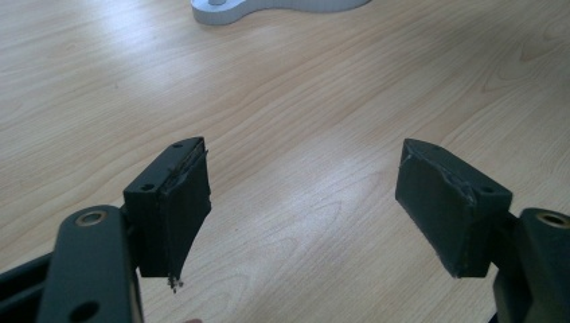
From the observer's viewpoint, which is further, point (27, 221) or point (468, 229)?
point (27, 221)

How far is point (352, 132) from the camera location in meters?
0.231

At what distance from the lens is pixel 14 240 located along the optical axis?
0.585 feet

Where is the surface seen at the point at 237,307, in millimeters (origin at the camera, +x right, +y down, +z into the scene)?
(-25, 80, 158)

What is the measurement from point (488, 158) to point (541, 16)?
0.247 m

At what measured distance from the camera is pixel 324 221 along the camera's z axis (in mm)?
188

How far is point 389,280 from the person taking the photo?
166 millimetres

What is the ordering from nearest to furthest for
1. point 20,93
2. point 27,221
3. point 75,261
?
point 75,261 → point 27,221 → point 20,93

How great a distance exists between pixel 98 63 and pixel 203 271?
0.234 m

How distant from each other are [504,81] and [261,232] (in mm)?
264

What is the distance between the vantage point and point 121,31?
1.021 ft

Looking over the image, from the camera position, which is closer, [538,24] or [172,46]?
[172,46]

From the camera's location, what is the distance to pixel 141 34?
309 millimetres

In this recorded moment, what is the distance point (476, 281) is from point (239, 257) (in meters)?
0.138

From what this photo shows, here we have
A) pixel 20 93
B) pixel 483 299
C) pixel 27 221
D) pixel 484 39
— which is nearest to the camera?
pixel 483 299

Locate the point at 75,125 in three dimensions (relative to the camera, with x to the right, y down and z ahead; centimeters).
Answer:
(-16.8, -2.8, 23.3)

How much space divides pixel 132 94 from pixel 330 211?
197 millimetres

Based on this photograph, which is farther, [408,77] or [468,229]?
[408,77]

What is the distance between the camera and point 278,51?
292 millimetres

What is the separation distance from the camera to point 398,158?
8.53 inches

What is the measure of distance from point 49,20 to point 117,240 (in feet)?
1.260

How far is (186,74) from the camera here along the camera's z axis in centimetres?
27.1

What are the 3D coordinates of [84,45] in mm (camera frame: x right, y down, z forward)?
(-205, -119, 297)
